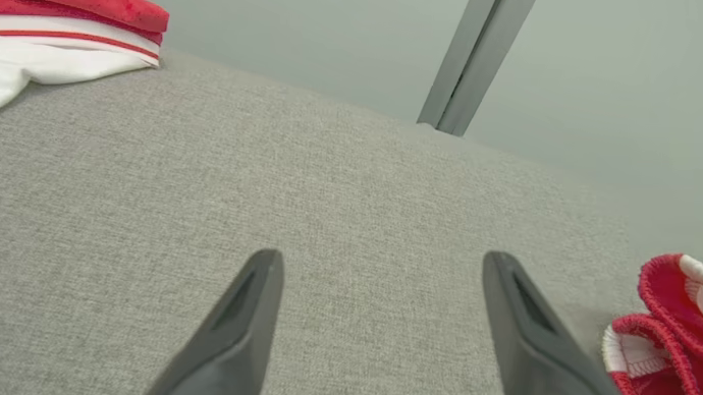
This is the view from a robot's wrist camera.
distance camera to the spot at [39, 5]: 29.3 centimetres
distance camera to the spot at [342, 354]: 19.4 centimetres
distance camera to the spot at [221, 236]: 22.5 centimetres
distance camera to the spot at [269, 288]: 9.6 centimetres
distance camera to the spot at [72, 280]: 18.5 centimetres
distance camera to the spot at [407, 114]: 71.9 centimetres
